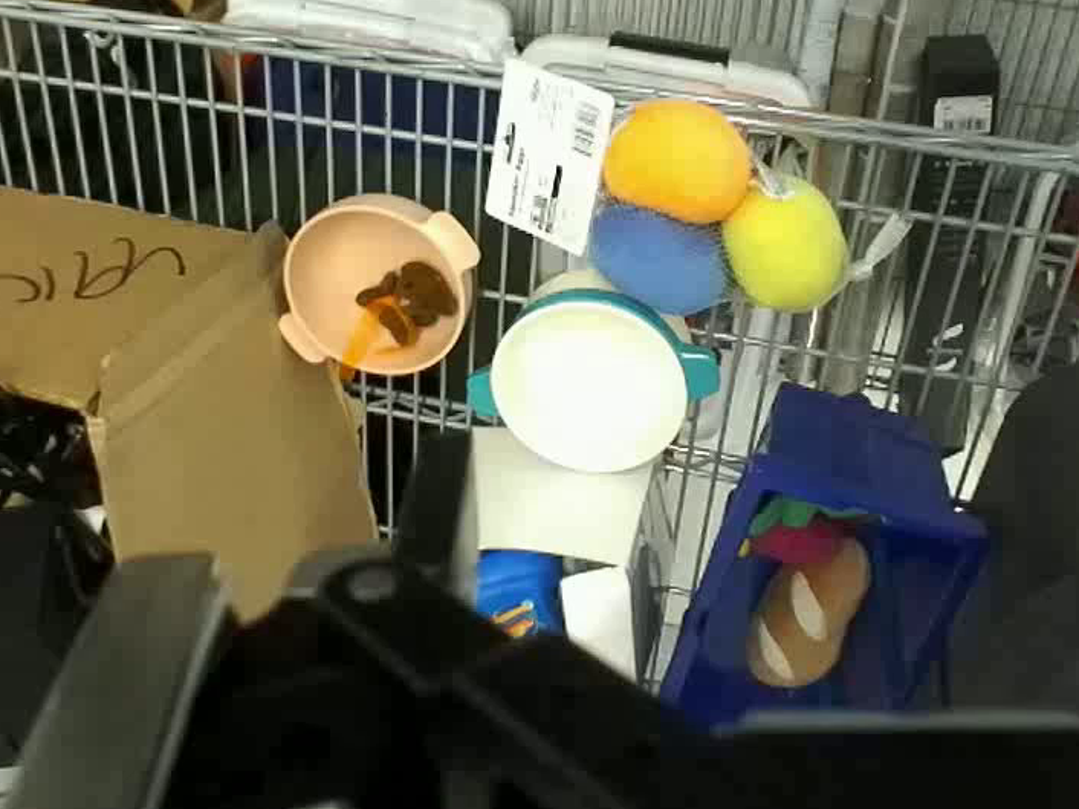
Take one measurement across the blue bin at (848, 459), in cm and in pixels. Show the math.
Actual size ≈ 13.5 cm
Edge pixels: (719, 532), (946, 635)
Size in pixels = sqrt((946 - 719)^2 + (635 - 532)^2) = 249 px
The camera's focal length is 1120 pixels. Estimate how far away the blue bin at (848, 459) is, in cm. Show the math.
Distance = focal length * actual size / size in pixels = 1120 * 13.5 / 249 = 60.7 cm
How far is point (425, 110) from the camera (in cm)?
81.2
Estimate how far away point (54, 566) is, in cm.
60.6
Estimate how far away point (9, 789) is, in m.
0.086
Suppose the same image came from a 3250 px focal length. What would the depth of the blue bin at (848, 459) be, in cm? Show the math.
Distance = focal length * actual size / size in pixels = 3250 * 13.5 / 249 = 176.2 cm
